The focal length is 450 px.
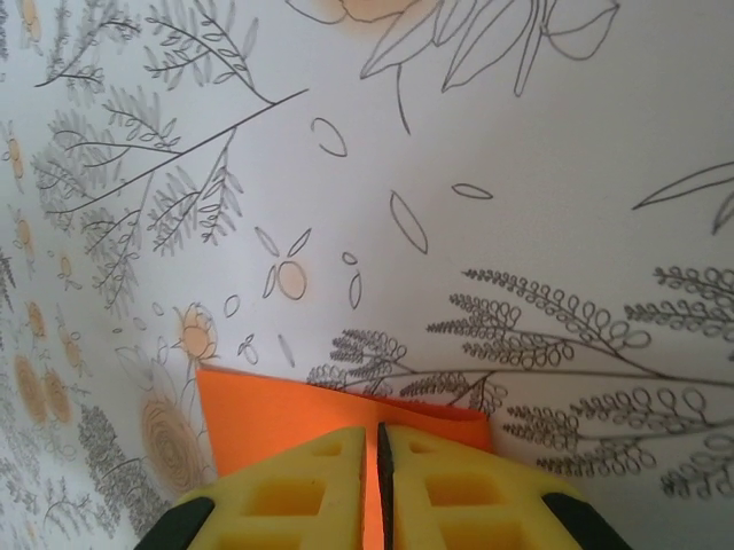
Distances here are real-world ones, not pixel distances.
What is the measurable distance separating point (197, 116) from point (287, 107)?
0.03 metres

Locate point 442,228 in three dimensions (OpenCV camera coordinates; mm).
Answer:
(13, -8, 80)

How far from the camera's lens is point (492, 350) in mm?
78

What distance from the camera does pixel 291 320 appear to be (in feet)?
0.35

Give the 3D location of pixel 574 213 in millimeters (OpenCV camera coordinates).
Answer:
(30, -9, 66)

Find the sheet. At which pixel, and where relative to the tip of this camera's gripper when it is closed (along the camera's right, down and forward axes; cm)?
(276,418), offset (-2.6, 0.2, 2.4)

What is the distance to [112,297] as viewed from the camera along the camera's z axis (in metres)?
0.16

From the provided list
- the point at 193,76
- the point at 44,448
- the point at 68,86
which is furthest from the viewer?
the point at 44,448

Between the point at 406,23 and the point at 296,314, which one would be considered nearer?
the point at 406,23

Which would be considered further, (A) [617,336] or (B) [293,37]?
(B) [293,37]

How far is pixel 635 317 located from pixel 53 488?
0.32 metres

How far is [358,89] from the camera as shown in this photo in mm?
84

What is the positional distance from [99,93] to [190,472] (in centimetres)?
12.9

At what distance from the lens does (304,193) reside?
0.10 metres

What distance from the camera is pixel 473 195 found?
2.96 inches

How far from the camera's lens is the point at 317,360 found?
0.345ft

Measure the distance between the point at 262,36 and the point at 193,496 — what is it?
8.9 centimetres

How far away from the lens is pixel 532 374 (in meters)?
0.07
